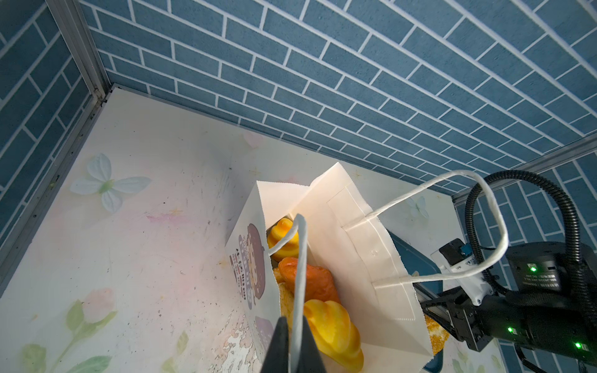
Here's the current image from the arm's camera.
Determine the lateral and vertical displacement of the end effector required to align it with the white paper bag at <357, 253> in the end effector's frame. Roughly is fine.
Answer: 8cm right and 8cm down
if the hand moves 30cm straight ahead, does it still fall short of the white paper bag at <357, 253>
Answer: No
